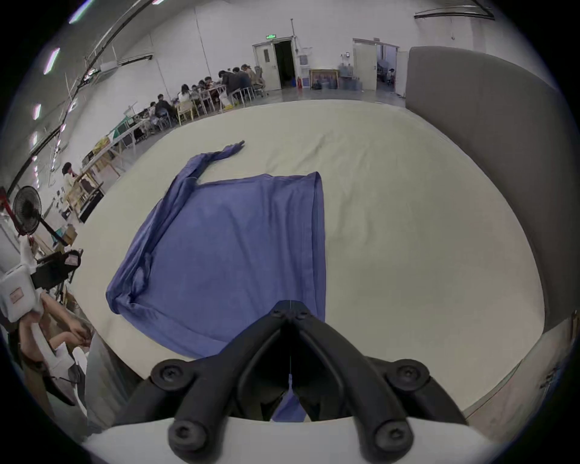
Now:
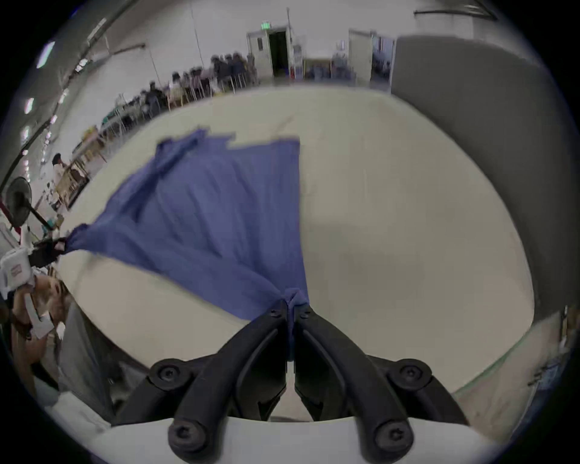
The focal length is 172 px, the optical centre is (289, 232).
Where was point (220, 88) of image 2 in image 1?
[230, 101]
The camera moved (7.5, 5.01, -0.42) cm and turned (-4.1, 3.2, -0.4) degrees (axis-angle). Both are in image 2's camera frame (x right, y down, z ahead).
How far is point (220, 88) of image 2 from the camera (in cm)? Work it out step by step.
Same point in image 1: (230, 101)
Lens distortion: too large to triangulate
Depth by eye ≈ 327.0 cm
